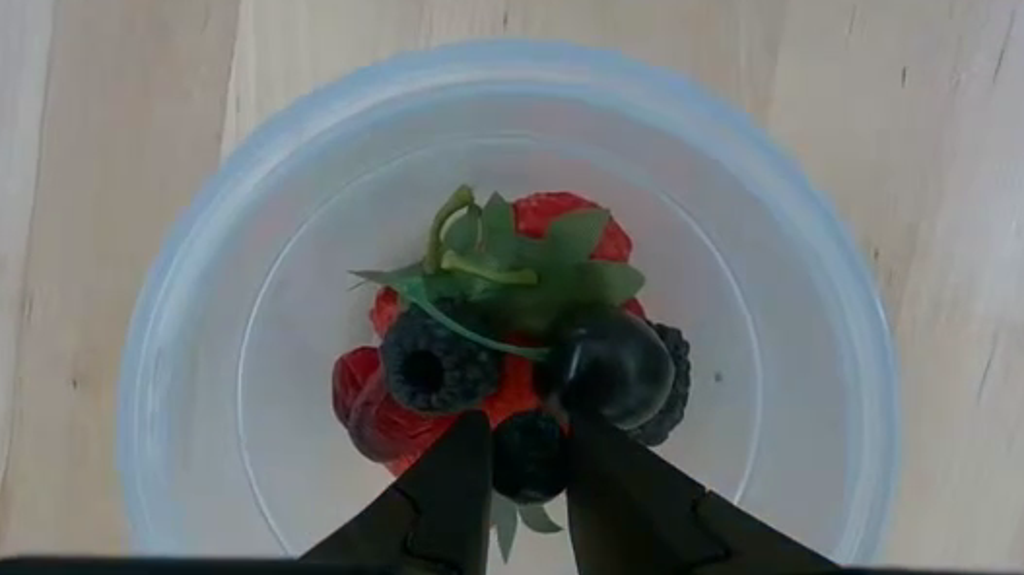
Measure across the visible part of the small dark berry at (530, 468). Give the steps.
Physical span ≈ 1.5 cm
Edge pixels: (530, 412), (530, 504)
Apparent span = 504 − 412 = 92 px
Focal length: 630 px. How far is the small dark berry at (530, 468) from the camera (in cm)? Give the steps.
Depth = focal length × physical span / apparent span = 630 × 1.5 / 92 = 10.3 cm
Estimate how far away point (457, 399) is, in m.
0.118
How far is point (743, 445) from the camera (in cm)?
17.5
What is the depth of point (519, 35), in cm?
16.4
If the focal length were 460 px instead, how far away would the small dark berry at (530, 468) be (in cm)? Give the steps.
Depth = focal length × physical span / apparent span = 460 × 1.5 / 92 = 7.5 cm
